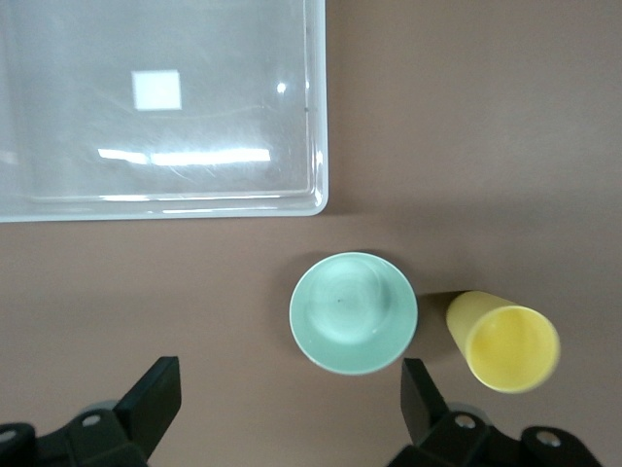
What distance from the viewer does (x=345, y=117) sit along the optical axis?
37.1 cm

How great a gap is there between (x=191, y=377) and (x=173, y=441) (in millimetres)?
79

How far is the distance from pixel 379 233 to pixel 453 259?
0.268ft

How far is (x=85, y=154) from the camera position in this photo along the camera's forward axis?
37.8 cm

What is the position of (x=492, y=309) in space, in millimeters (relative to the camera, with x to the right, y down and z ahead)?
(151, 61, 317)

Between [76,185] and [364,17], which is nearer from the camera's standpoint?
[364,17]

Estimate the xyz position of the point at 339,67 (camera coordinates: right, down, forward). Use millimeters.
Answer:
(25, -165, 365)

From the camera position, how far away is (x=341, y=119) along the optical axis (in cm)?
37.2

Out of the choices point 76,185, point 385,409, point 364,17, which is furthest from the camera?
point 385,409

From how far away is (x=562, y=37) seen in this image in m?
0.360

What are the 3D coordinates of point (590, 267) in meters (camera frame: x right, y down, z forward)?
(0.288, 0.031, 0.389)

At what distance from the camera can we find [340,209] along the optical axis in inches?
15.10

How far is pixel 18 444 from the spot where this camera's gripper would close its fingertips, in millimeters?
95

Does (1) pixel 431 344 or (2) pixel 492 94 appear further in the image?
(1) pixel 431 344

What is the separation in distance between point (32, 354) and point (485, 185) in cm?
51.1

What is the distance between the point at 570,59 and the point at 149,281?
477mm

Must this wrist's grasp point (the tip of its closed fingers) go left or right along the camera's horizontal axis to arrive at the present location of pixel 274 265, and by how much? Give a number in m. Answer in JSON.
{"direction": "left", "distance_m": 0.031}

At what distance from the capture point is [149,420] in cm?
12.3

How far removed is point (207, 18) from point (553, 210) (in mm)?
393

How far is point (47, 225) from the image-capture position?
386 mm

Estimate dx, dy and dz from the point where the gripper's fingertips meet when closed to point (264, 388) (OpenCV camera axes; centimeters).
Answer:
(-4.3, 10.2, 24.4)

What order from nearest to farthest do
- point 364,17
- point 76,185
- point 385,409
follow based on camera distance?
point 364,17 < point 76,185 < point 385,409

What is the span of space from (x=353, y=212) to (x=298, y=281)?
9.1 cm

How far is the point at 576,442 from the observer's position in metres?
0.095

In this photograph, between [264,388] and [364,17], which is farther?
[264,388]

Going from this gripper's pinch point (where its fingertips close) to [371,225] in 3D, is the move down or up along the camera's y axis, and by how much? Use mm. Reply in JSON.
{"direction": "up", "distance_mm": 75}

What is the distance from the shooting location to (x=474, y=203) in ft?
1.252
